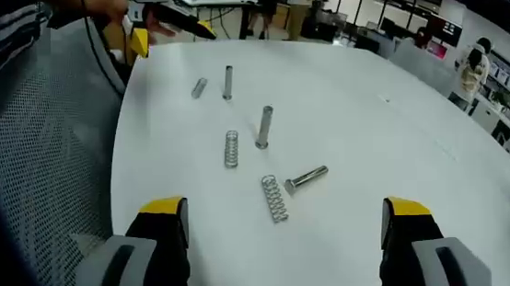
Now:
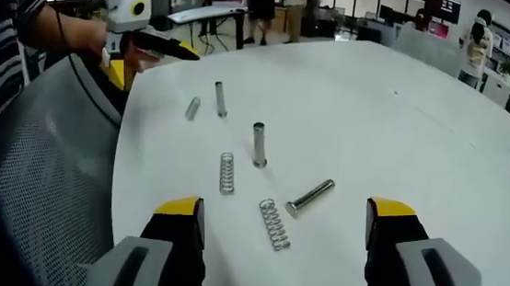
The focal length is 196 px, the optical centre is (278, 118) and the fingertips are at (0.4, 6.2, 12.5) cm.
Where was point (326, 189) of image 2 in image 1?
[320, 173]
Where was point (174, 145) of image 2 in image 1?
[180, 120]
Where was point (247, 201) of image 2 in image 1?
[249, 176]
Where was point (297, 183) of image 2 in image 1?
[295, 165]
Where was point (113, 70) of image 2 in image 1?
[136, 38]
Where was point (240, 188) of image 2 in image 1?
[243, 165]
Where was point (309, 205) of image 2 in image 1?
[306, 185]
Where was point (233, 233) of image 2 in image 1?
[235, 204]
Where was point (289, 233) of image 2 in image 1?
[287, 207]
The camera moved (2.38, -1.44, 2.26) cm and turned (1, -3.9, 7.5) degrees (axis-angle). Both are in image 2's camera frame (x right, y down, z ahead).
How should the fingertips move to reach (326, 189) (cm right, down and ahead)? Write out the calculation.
In image 1: (320, 173)
Lens distortion: too large to triangulate
Estimated depth ≈ 19.6 cm
Right of the camera ≈ 5.2 cm
Down from the camera ≈ 7.6 cm
From the fingertips = (right, down, depth) − fingertips = (5.2, 7.6, 19.6) − (0.4, 6.2, 12.5) = (4.8, 1.4, 7.1) cm
Between the fingers? no
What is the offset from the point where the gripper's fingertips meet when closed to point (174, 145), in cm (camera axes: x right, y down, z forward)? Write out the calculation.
In image 1: (180, 120)
Lens distortion: too large to triangulate
Estimated depth ≈ 25.2 cm
Right of the camera ≈ -14.9 cm
Down from the camera ≈ 4.0 cm
From the fingertips = (right, down, depth) − fingertips = (-14.9, 4.0, 25.2) − (0.4, 6.2, 12.5) = (-15.3, -2.2, 12.7) cm
Between the fingers? no
